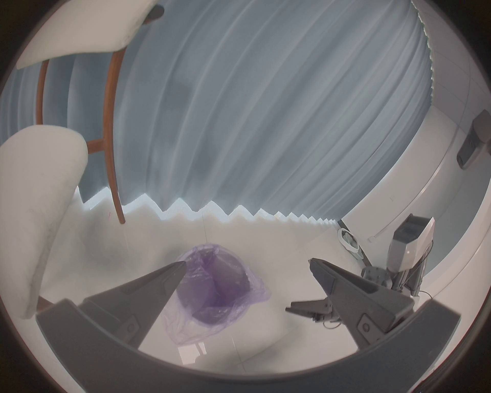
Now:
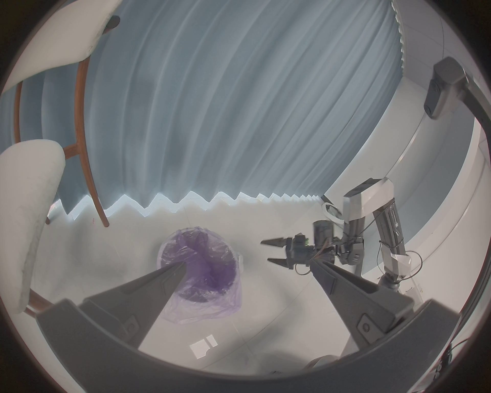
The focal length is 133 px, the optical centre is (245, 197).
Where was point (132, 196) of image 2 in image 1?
[152, 197]
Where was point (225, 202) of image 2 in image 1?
[243, 216]
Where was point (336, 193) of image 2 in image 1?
[353, 220]
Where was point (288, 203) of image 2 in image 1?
[304, 224]
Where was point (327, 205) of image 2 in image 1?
[343, 231]
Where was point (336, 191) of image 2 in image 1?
[354, 218]
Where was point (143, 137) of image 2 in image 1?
[174, 142]
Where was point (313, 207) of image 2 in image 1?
[328, 231]
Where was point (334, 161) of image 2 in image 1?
[357, 188]
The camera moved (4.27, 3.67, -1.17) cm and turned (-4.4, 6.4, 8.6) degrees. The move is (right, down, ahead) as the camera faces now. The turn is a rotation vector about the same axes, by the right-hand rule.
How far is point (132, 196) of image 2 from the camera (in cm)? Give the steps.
Match in image 1: (152, 197)
Lens distortion: too large to triangulate
Depth by eye ≈ 54.0 cm
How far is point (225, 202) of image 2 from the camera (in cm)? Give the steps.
Match in image 1: (243, 216)
Lens distortion: small
Without the rotation = (243, 216) rotated by (4.4, -6.4, -8.6) degrees = (230, 207)
Shift in x = 230 - 225 = 5 px, too small to triangulate
Depth by eye ≈ 92.3 cm
